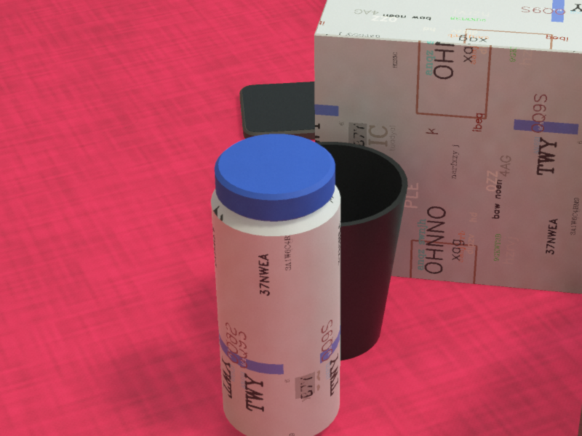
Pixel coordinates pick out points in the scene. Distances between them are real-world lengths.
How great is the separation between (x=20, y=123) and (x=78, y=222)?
0.14m

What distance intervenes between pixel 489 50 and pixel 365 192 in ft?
0.34

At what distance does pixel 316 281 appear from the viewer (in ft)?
2.17

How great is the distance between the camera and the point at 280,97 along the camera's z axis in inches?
39.12

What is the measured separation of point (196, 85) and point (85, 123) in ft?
0.30

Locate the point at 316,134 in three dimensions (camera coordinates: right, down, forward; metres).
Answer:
(0.014, -0.047, 0.786)

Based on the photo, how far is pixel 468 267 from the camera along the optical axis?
32.22 inches

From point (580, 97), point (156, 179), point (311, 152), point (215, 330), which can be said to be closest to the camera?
point (311, 152)

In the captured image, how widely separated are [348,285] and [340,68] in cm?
11.8

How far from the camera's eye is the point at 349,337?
760 mm

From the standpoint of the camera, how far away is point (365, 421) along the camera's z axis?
73.0 centimetres

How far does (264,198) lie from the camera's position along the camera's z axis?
630 mm

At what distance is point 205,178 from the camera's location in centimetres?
92.4

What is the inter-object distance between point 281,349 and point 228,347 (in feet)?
0.10

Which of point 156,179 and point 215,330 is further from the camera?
point 156,179

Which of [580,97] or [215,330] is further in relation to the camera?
[215,330]

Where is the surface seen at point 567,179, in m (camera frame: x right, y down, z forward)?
(0.151, -0.021, 0.773)

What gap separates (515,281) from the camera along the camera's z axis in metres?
0.82

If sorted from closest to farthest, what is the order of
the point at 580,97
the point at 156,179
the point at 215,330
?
the point at 580,97 < the point at 215,330 < the point at 156,179

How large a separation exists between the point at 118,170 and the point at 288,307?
304 mm

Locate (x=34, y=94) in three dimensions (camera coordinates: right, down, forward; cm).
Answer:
(-18.5, -9.0, 102.1)

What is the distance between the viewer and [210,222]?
2.894ft

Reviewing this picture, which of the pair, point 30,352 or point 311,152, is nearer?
point 311,152
